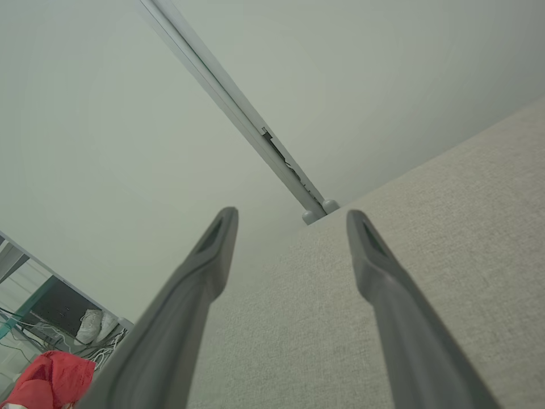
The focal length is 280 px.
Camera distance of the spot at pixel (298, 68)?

59.4 centimeters

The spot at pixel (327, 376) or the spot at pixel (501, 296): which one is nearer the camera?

the spot at pixel (501, 296)

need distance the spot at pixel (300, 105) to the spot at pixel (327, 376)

55.4 centimeters

